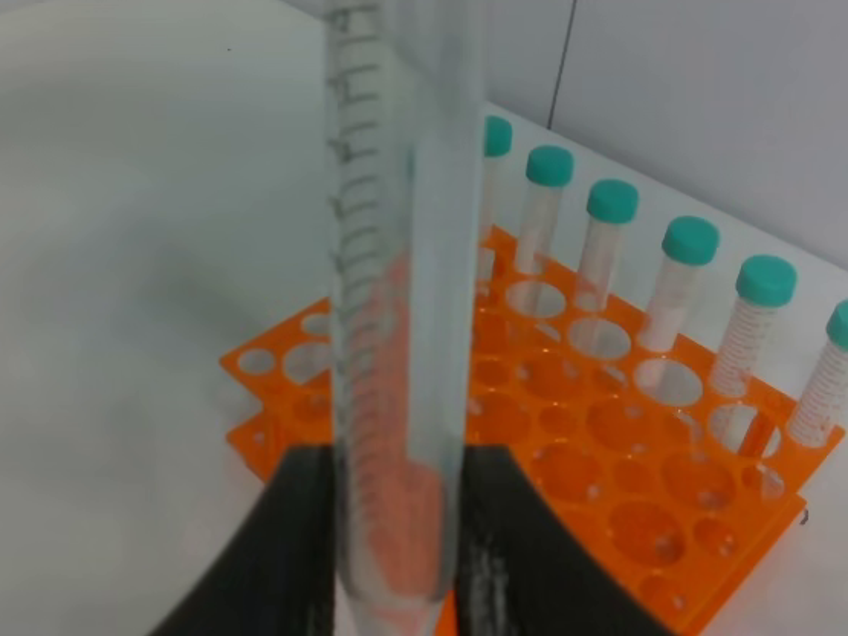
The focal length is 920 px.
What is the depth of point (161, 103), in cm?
66.6
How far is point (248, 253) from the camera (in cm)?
53.7
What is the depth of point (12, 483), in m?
0.104
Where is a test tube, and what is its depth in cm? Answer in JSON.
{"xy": [689, 245], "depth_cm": 36.7}
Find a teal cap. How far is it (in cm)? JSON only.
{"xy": [767, 279], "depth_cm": 34.9}
